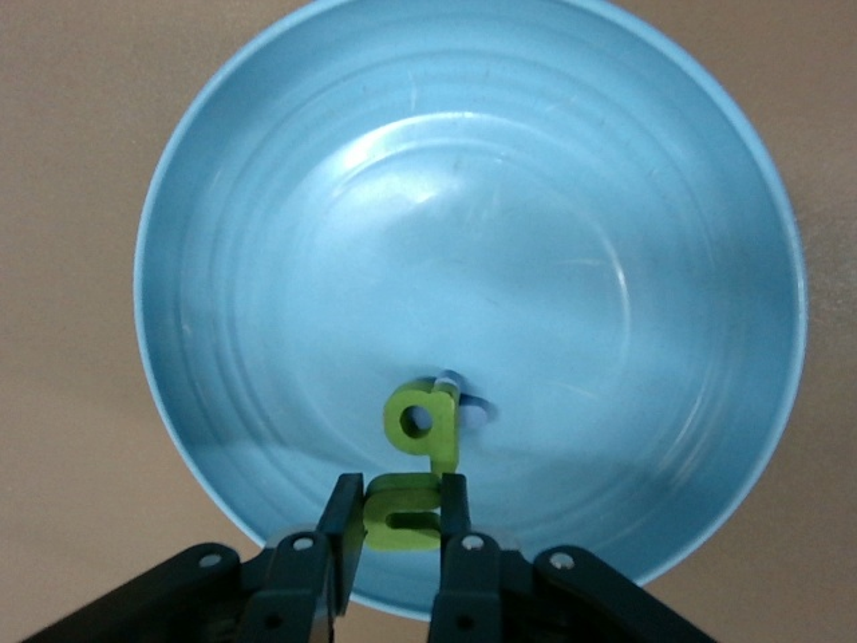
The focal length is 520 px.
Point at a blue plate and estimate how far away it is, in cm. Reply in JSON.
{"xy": [513, 194], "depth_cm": 15.9}
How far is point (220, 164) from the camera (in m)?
0.160
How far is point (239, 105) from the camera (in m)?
0.150
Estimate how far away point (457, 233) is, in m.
0.165
